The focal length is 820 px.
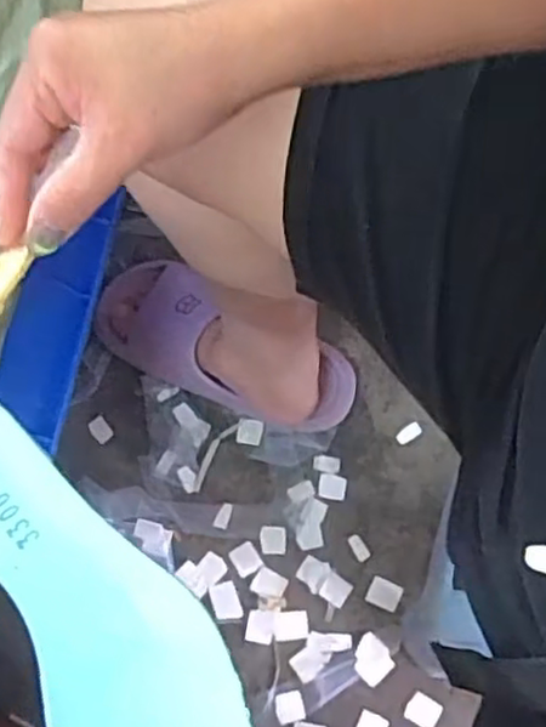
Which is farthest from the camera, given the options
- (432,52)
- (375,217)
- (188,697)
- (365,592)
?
(365,592)

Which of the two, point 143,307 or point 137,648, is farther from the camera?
point 143,307

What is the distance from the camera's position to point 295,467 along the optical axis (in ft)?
2.740

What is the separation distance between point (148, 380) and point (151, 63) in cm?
56.5

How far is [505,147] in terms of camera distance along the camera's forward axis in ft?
1.327

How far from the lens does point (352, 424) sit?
0.840 metres

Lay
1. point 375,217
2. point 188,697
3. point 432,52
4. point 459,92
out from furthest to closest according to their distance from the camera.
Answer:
point 375,217 > point 459,92 > point 432,52 > point 188,697

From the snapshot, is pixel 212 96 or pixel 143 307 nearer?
pixel 212 96

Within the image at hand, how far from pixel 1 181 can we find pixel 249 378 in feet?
1.403

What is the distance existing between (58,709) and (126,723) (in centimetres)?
2.7

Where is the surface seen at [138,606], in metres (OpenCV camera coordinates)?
(-0.054, 0.097, 0.327)

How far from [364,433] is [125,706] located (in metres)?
0.554

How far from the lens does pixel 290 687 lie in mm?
790

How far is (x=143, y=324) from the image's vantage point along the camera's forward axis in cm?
81.7

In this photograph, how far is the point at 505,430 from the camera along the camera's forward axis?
1.209 ft

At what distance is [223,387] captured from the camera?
0.818 meters

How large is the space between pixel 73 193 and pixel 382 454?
1.864 ft

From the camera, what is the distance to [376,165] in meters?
0.421

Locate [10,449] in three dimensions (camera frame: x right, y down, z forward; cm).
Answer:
(-11.3, 3.7, 35.0)

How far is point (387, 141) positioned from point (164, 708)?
28.0 centimetres

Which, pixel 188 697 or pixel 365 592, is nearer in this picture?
pixel 188 697

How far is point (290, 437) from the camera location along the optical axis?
839 millimetres

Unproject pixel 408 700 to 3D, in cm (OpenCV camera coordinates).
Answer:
(12.8, 32.2, 78.9)
